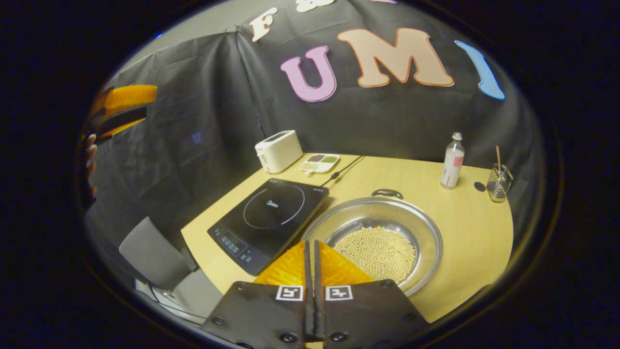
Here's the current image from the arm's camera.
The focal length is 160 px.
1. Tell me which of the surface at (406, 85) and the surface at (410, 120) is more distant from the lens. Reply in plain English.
Of the pair the surface at (406, 85) and the surface at (410, 120), the one farther out is the surface at (410, 120).
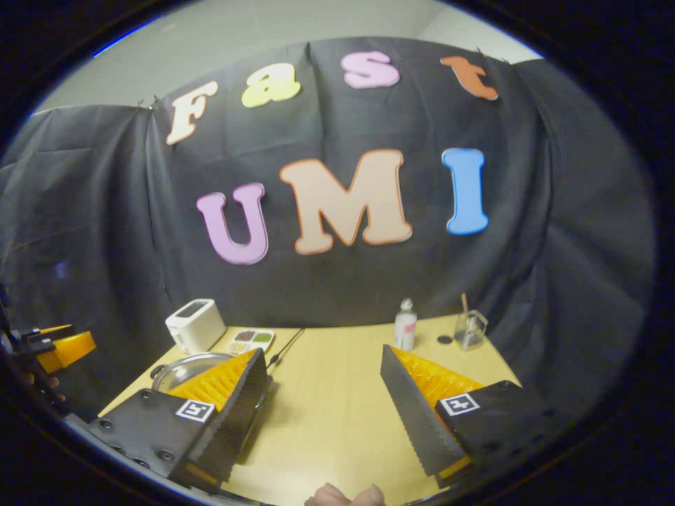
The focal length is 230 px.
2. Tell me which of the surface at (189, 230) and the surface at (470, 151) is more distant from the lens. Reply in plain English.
Of the pair the surface at (189, 230) and the surface at (470, 151), the one farther out is the surface at (189, 230).
